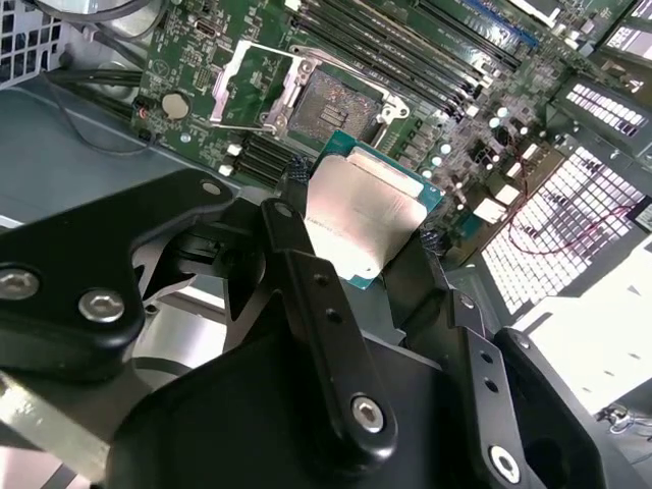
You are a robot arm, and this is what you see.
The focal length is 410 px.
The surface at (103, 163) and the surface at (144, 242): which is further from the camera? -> the surface at (103, 163)
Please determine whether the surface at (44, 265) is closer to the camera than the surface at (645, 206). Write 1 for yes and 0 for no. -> 1
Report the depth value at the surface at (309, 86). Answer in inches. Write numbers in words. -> twelve inches
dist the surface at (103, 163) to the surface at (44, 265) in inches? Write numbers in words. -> ten inches
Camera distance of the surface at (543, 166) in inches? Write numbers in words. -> twelve inches
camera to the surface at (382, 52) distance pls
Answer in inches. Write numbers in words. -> eleven inches
